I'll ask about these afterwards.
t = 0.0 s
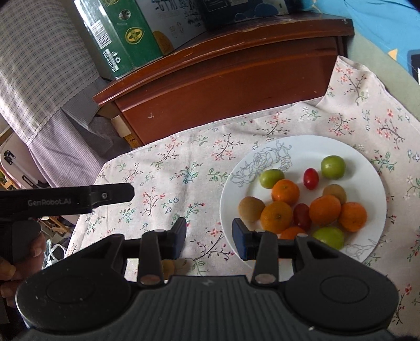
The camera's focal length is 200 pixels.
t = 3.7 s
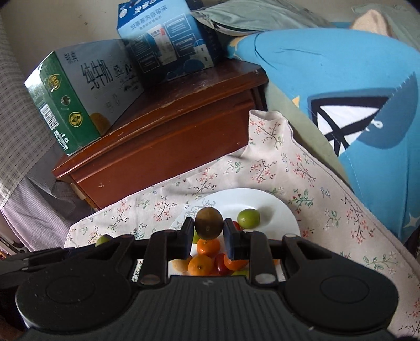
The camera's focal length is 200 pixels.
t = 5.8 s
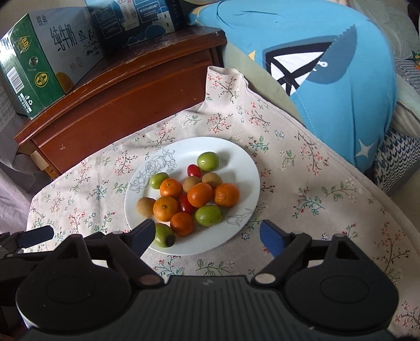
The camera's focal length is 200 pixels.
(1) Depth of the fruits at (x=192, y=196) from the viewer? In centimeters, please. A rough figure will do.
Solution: 25 centimetres.
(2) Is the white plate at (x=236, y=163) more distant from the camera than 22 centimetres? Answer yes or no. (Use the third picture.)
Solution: Yes.
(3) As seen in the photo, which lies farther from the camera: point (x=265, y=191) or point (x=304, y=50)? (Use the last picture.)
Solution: Point (x=265, y=191).
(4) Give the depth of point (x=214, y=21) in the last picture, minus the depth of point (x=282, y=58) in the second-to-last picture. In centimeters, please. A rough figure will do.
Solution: 9 centimetres.
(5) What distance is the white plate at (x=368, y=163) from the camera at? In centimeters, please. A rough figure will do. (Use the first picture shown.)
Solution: 19 centimetres.
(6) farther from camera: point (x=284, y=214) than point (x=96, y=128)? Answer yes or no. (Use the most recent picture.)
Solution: No.
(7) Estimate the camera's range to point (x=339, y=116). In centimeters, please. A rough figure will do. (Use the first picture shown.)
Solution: 26 centimetres.
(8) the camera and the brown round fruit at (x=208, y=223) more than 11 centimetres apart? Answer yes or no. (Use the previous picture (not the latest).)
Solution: Yes.
